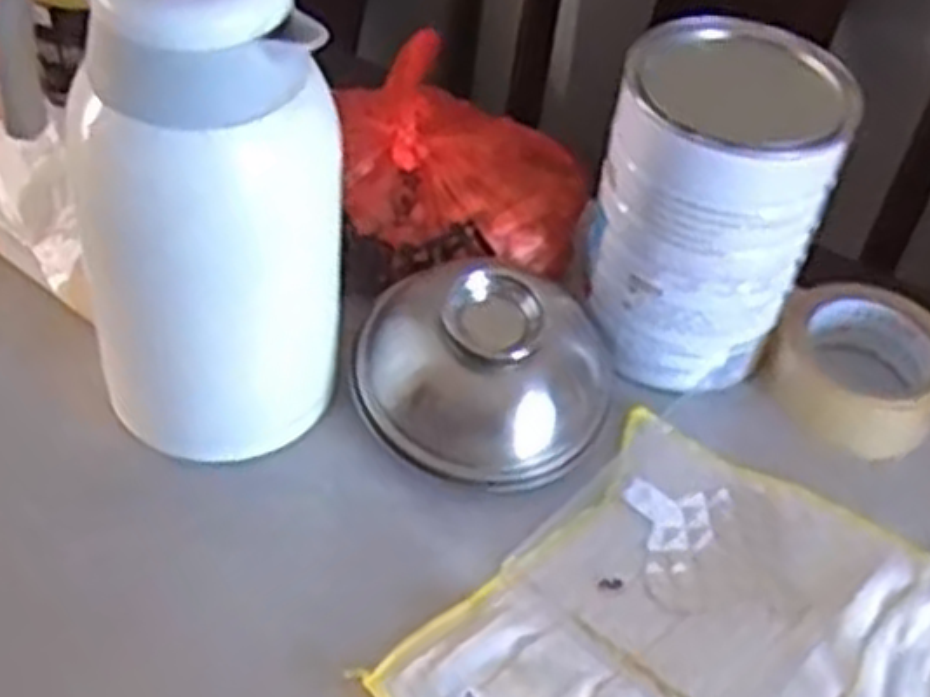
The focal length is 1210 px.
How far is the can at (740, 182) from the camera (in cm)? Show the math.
Edge pixels: (767, 24), (633, 381)
True span ≈ 22.6 cm
Apparent span = √((767 − 633)² + (381 − 24)²) = 381 px
Depth = focal length × true span / apparent span = 1210 × 22.6 / 381 = 71.8 cm
